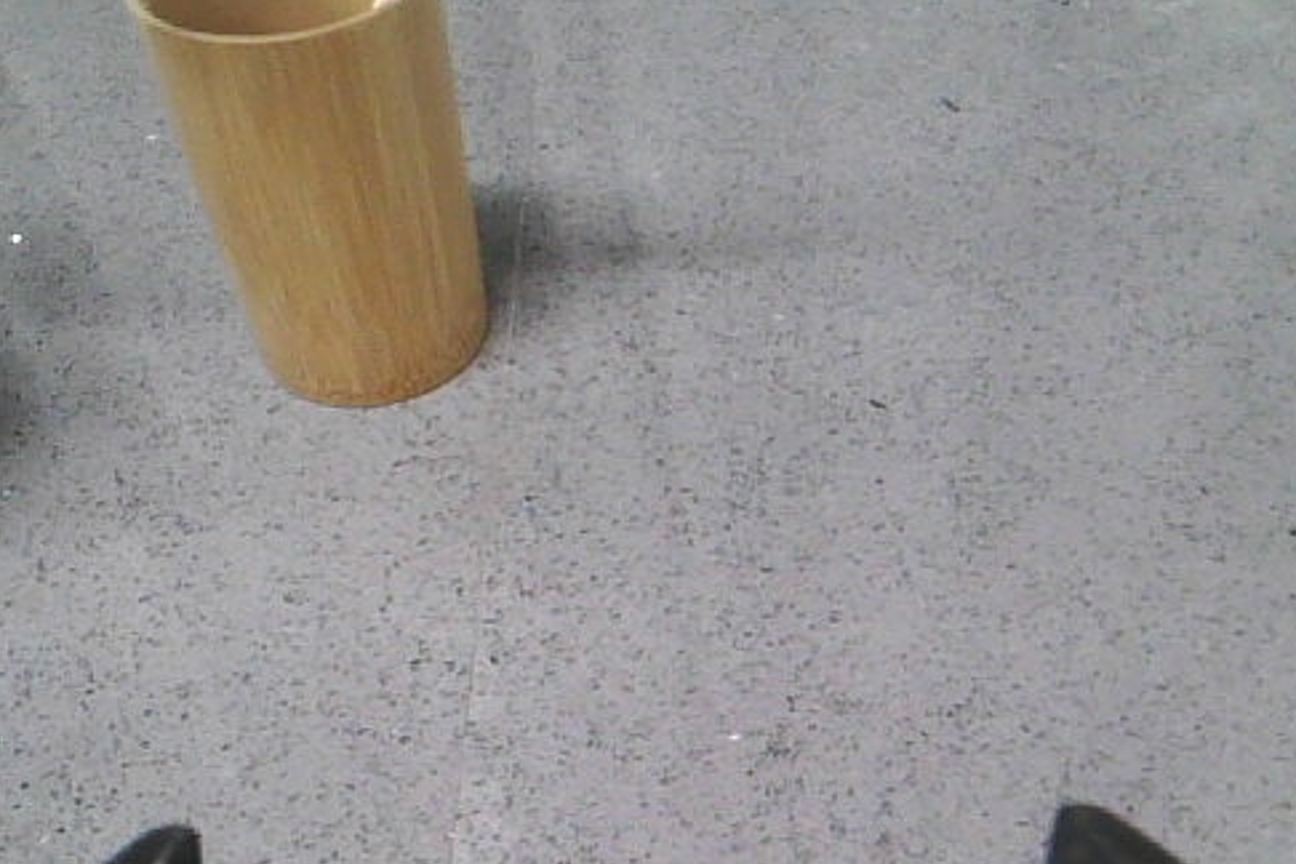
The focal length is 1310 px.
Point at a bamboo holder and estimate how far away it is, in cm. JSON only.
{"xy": [313, 100], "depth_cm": 34.5}
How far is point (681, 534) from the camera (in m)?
0.39
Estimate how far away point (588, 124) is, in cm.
53.5
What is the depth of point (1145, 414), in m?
0.42
